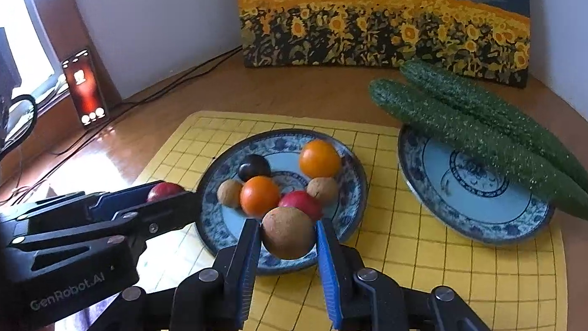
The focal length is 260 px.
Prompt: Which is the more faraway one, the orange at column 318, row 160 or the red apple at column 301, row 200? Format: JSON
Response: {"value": "orange"}

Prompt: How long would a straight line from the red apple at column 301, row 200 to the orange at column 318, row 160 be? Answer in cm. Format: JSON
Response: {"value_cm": 4.1}

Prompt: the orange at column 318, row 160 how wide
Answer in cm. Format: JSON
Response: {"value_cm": 3.3}

